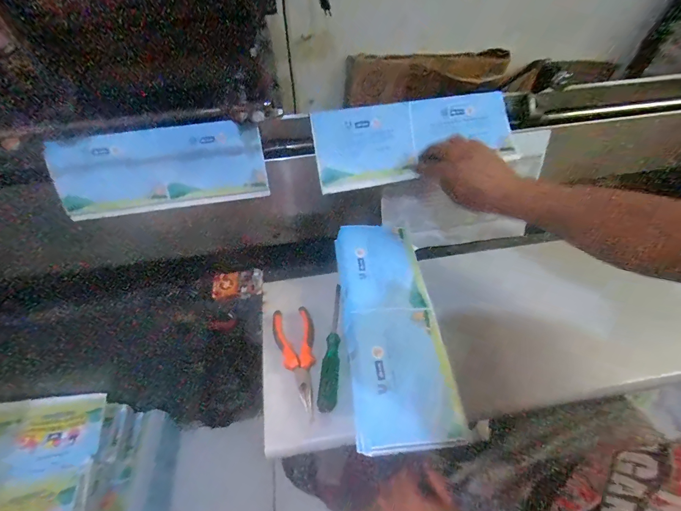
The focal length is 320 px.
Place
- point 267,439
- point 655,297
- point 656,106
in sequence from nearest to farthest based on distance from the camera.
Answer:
point 267,439 → point 655,297 → point 656,106

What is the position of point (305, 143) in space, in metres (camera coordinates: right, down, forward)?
(-0.057, -0.183, 0.531)

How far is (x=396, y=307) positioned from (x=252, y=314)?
346 millimetres

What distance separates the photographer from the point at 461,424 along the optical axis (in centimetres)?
35.5

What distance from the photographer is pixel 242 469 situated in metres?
0.937

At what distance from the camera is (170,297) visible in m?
0.649

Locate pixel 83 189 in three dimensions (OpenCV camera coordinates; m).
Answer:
(-0.382, -0.098, 0.484)

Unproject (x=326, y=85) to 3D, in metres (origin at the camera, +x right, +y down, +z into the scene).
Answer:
(-0.045, -0.536, 1.023)

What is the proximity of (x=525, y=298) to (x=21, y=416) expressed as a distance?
1.002m

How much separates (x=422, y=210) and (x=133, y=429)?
862 millimetres

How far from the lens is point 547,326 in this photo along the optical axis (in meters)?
0.522

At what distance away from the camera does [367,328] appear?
40.9 cm

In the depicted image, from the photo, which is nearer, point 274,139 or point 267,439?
point 267,439

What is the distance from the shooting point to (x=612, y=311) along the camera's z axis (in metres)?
0.483

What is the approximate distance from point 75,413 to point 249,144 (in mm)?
682

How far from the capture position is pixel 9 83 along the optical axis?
1.395 feet

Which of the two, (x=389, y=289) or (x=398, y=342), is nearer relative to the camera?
(x=398, y=342)

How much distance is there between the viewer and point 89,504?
659mm

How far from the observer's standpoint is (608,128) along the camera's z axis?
1.829ft

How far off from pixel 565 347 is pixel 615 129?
0.384 m

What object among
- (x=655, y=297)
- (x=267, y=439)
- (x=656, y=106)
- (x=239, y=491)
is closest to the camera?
(x=267, y=439)

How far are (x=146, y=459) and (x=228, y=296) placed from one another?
520mm

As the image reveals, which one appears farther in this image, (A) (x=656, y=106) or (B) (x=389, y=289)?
(A) (x=656, y=106)
